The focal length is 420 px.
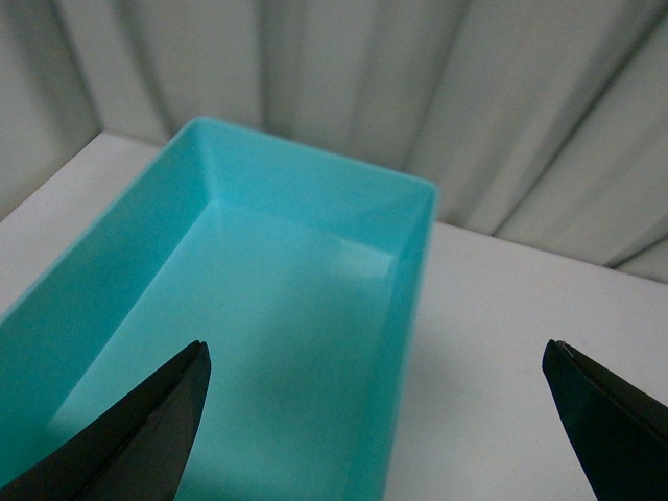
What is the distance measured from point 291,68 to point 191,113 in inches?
5.35

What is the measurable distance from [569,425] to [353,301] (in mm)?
315

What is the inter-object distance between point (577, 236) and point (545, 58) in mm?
212

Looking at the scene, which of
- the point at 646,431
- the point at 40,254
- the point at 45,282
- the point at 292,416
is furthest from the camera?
the point at 40,254

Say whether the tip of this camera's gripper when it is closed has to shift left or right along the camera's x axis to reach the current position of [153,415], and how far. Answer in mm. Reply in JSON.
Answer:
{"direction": "left", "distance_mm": 41}

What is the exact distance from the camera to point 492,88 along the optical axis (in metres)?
0.340

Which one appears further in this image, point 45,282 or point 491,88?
point 491,88

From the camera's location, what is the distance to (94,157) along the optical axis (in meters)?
0.489

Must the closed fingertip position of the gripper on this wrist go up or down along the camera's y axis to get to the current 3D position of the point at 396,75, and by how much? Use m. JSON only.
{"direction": "up", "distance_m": 0.178}

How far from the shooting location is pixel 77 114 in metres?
0.466

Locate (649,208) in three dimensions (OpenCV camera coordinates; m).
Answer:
(0.298, -0.046, 0.389)

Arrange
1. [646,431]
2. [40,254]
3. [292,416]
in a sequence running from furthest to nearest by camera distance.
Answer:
[40,254] > [292,416] > [646,431]

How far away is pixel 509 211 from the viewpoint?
45.0 cm

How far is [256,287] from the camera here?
399 millimetres

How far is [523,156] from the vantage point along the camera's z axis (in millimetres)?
385

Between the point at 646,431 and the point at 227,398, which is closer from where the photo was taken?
the point at 646,431

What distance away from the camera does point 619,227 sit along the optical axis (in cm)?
41.9

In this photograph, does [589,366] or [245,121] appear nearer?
[589,366]

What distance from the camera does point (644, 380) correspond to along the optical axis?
1.316 feet

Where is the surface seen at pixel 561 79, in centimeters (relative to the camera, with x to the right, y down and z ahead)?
(17.8, -13.9, 32.4)

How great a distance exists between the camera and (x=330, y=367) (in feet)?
1.174

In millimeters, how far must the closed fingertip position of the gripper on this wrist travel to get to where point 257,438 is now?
253

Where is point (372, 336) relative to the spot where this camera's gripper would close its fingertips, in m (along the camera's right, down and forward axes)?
(0.026, 0.052, 0.281)

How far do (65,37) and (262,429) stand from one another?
42.6cm

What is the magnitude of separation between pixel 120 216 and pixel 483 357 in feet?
1.110

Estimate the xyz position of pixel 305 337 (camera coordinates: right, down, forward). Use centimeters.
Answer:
(-2.5, 7.2, 37.3)

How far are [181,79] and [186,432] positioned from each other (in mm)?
414
